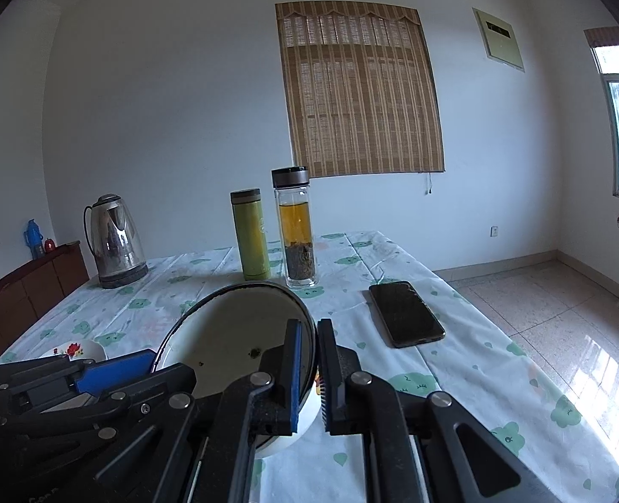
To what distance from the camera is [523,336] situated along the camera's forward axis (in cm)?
117.2

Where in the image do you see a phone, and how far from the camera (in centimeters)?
(406, 313), 34.9 centimeters

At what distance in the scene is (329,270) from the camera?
0.54 meters

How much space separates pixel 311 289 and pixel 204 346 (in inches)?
12.82

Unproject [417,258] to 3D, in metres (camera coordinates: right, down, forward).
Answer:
(0.874, 0.053, 1.982)

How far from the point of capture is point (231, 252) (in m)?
0.72

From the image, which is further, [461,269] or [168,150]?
[461,269]

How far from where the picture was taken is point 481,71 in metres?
1.52

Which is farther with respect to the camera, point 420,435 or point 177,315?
point 177,315

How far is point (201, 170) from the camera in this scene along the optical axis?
169.1 centimetres

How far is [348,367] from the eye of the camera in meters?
0.09

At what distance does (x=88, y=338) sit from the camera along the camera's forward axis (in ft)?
1.08

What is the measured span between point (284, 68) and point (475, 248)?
83.83 inches

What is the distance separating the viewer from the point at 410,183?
182.0cm

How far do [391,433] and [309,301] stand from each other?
0.38 meters

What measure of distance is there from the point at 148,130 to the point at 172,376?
82.48 inches

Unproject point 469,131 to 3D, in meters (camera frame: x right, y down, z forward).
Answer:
(1.321, -0.994, 1.695)

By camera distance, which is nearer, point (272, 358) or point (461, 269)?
point (272, 358)
